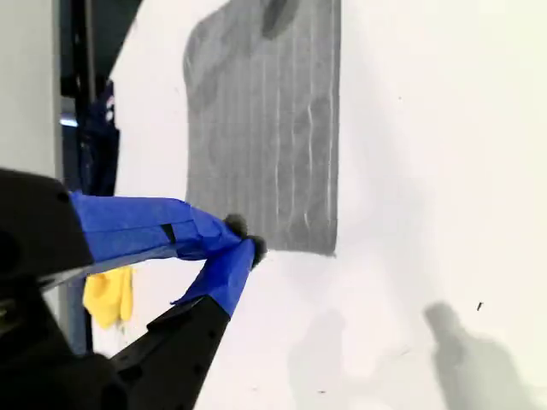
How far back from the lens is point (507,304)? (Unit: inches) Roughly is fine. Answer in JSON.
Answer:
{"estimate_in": 8}
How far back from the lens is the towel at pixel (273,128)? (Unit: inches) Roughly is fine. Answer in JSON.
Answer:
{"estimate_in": 13}
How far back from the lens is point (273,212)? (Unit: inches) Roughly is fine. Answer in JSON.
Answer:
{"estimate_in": 13}
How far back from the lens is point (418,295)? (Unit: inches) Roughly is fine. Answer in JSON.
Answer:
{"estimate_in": 10}
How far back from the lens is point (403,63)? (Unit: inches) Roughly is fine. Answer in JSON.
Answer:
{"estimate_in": 10}
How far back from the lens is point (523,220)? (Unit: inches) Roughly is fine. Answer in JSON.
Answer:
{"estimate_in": 8}
